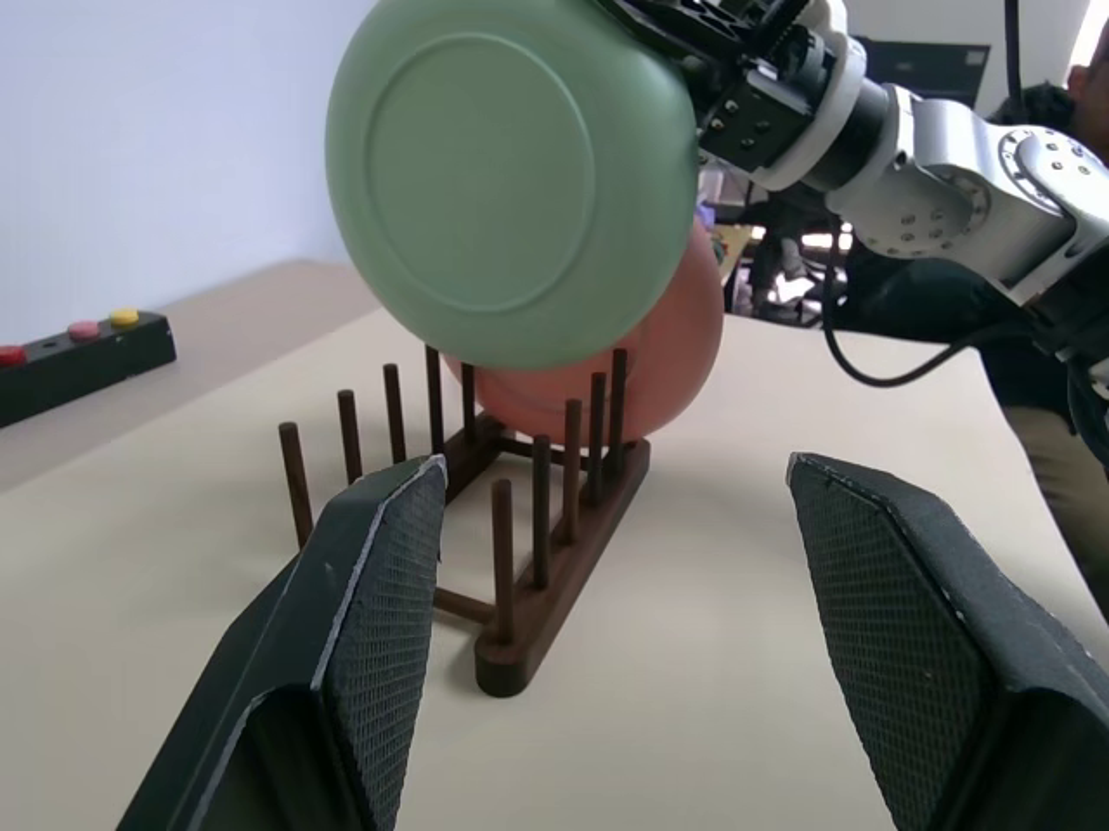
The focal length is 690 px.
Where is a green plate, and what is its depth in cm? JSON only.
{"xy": [513, 146], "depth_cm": 26.7}
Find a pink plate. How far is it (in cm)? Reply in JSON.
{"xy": [671, 347], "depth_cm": 37.1}
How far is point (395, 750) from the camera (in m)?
0.075
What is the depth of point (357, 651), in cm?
6.6
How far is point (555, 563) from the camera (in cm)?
33.2
